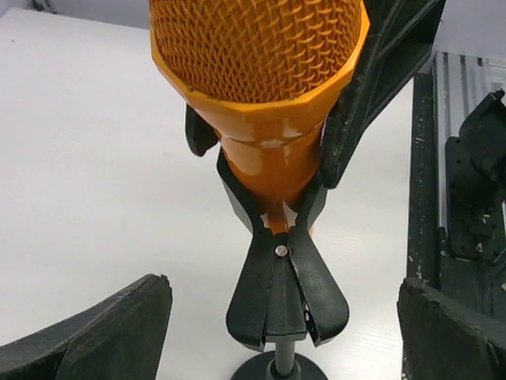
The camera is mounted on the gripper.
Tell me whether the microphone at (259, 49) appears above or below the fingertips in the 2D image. above
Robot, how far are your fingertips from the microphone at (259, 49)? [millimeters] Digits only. 87
